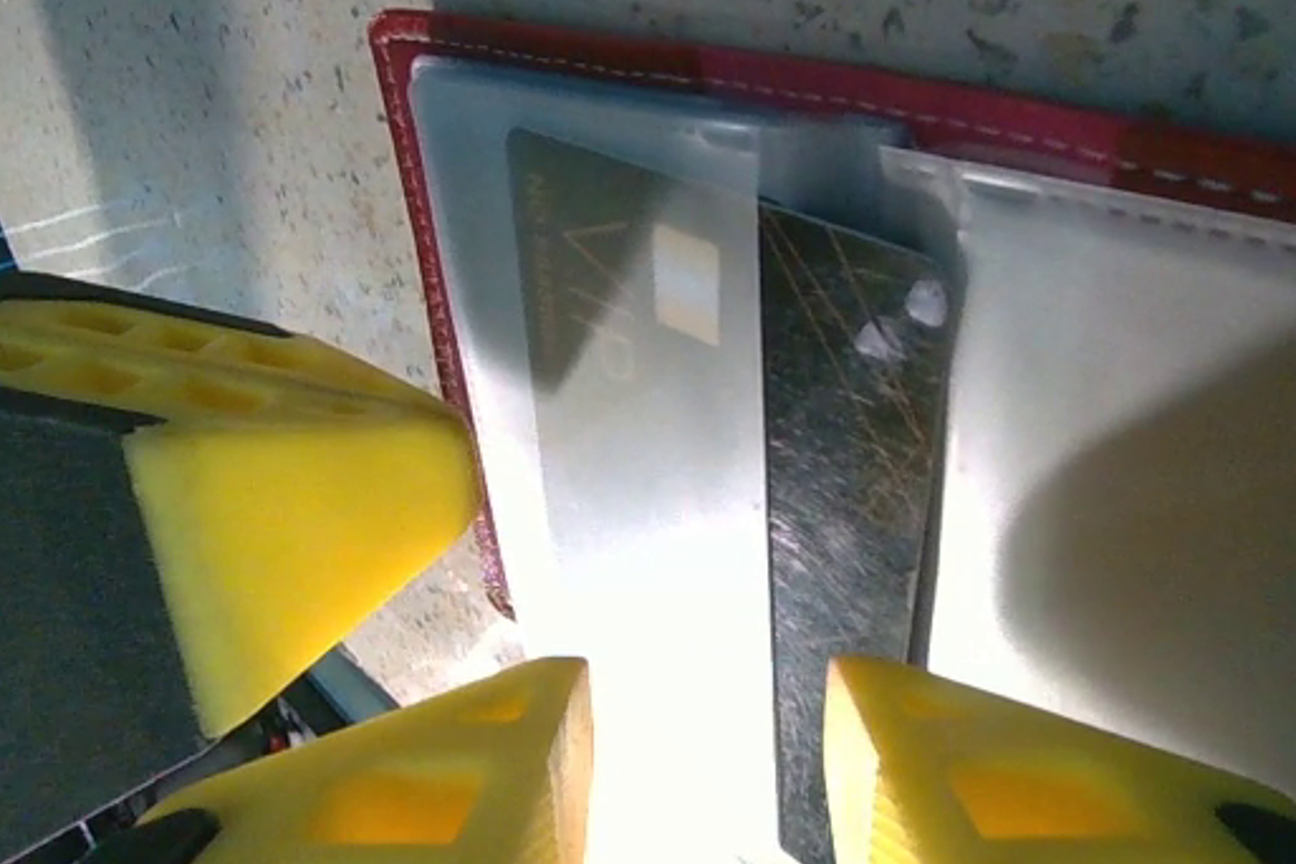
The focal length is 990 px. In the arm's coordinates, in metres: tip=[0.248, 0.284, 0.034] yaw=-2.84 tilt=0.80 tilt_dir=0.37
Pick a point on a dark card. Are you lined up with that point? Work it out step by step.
Dark card: pixel (855, 481)
Where the gripper would land, going straight down: (850, 592)
Offset right in the image: about -0.001 m
Offset up in the image: about 0.015 m
Image right, in the arm's axes = (cos(yaw), sin(yaw)) = (cos(-2.84), sin(-2.84)) = (-0.955, -0.297)
Image up, in the arm's axes = (-sin(yaw), cos(yaw)) = (0.297, -0.955)
Move = offset right * image right + offset up * image up = -0.001 * (-0.955, -0.297) + 0.015 * (0.297, -0.955) = (0.005, -0.014) m
Goal = tip + move = (0.248, 0.284) + (0.005, -0.014) = (0.253, 0.270) m
Distance to move = sqrt(0.005^2 + (-0.014)^2) = 0.015 m
Lined up (within 0.02 m)? 0.015 < 0.02, so yes
